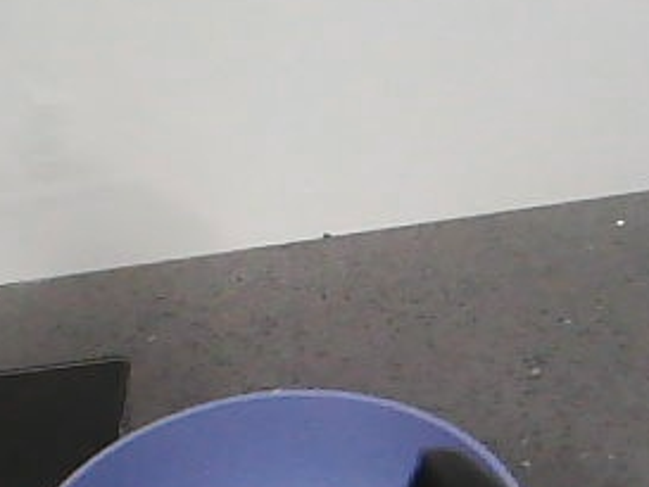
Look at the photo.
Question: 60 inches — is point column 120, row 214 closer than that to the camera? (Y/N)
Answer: Y.

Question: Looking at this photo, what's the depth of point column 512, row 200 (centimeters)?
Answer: 65.1 centimeters.

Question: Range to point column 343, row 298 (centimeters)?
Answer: 58.8 centimeters.

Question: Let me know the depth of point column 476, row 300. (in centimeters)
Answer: 57.3 centimeters.

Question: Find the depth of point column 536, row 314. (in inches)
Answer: 21.8 inches.

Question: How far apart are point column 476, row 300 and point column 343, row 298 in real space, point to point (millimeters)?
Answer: 65 millimeters.

